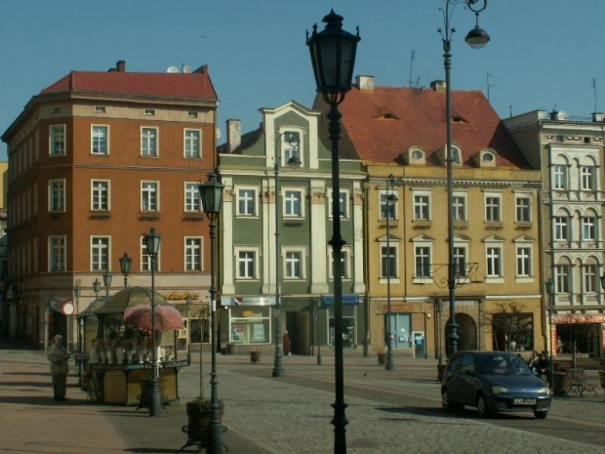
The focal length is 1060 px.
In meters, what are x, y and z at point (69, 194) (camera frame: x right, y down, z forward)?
(-12.77, -1.77, 58.00)

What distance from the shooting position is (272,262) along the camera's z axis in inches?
2397

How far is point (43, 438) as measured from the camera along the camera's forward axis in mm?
18625

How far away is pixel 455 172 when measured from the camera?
211 feet

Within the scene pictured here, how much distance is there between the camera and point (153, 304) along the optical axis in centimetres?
2384

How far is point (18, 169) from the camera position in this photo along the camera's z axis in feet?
221

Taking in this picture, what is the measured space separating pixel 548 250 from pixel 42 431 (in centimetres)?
5027

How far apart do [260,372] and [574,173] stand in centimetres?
3070

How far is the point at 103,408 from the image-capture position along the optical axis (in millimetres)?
25453

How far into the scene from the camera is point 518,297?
213 feet

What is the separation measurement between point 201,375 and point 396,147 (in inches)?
1834

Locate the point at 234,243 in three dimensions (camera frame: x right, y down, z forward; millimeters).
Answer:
(-3838, 939, 59812)

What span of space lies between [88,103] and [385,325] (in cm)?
2133

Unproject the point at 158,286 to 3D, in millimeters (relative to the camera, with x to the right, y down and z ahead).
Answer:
(-8065, 3336, 59219)

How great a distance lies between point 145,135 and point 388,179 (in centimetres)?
1387

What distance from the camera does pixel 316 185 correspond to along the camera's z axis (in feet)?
202

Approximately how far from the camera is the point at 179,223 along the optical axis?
5981 cm

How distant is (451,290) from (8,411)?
1142cm
